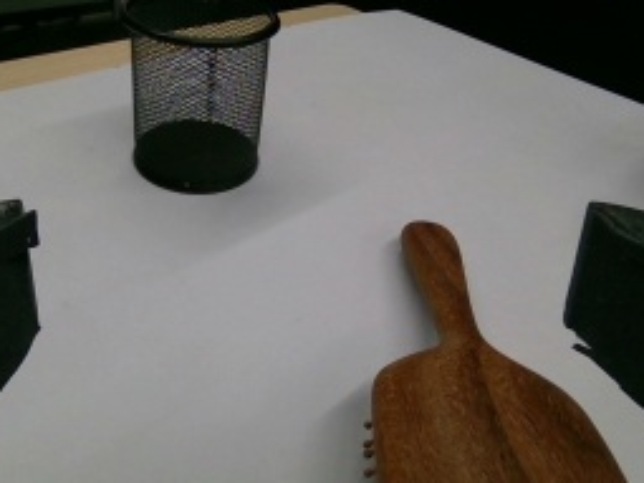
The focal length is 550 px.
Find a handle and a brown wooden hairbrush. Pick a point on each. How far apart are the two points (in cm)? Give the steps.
Handle: pixel (430, 246), depth ≈ 28.6 cm
Brown wooden hairbrush: pixel (491, 453), depth ≈ 18.0 cm
Difference across the image ≈ 6.4 cm
Depth difference = 28.6 − 18.0 = 10.6 cm
Straight-line distance = √(difference across the image² + depth difference²) = √(6.4² + 10.6²) = 12.4 cm
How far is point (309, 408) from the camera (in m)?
0.231
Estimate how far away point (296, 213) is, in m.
0.336
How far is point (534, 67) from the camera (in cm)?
58.6
